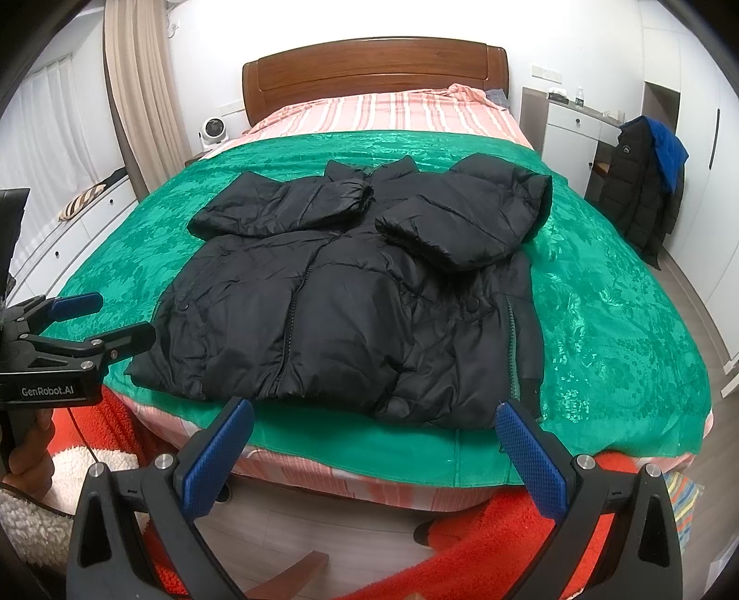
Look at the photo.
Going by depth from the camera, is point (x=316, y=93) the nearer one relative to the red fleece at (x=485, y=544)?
no
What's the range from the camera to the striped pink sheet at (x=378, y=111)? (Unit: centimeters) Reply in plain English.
The depth of the striped pink sheet at (x=378, y=111) is 126.2 cm.
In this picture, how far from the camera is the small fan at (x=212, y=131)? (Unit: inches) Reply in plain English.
The distance between the lens and the small fan at (x=212, y=131) is 63.8 in.
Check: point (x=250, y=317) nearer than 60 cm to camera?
yes
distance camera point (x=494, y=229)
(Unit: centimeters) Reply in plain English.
In camera coordinates, point (x=494, y=229) has a depth of 33.1 cm.
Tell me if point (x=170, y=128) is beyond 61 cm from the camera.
yes
